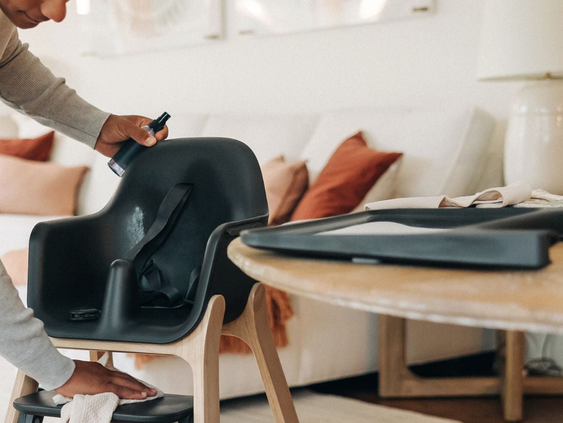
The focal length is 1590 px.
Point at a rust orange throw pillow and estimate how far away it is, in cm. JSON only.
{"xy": [344, 180], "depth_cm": 473.6}
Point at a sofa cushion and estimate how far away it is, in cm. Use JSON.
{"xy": [419, 141], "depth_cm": 490.3}
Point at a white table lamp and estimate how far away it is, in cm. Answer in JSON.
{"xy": [549, 57], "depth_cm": 436.6}
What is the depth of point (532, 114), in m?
4.55
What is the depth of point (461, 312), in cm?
195.9
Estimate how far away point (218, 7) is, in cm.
610.5
